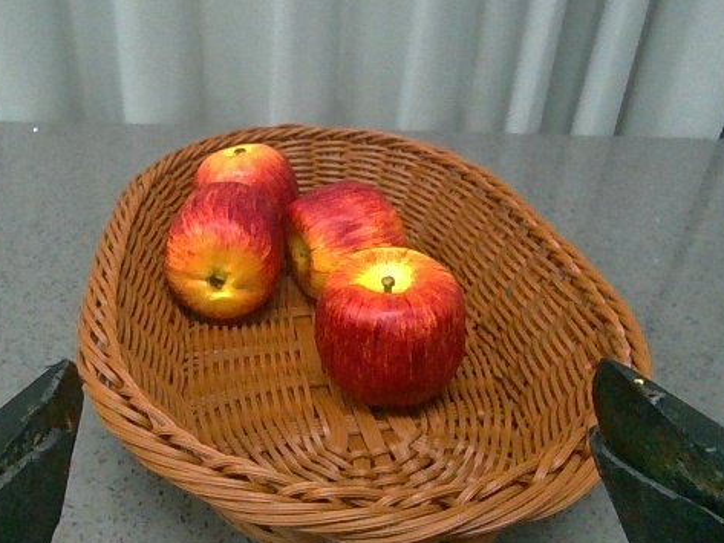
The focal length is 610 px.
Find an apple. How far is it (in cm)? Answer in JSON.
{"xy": [389, 317], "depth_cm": 24.6}
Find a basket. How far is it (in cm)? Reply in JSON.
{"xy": [355, 491], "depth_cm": 18.0}
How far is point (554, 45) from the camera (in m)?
0.62
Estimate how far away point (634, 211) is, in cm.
50.2
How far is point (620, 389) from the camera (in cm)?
9.0
